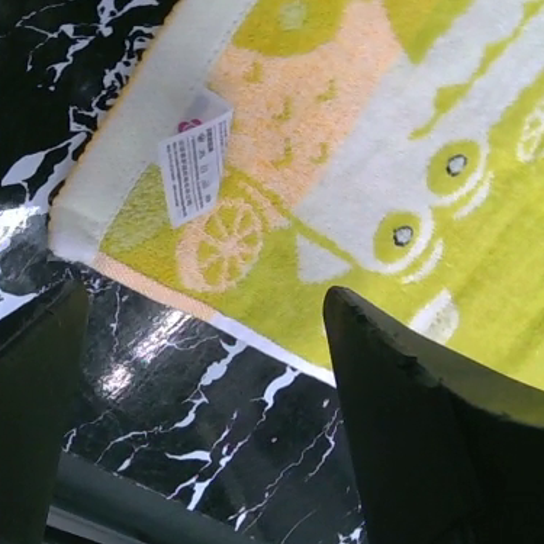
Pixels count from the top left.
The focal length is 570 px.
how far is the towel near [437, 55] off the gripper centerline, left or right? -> The horizontal offset in the image from the tool tip to the towel is 8.4 cm right.
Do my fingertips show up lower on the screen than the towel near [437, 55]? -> Yes.
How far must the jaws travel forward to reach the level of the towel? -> For the fingertips to be even with the towel, the arm must advance 10.1 cm.
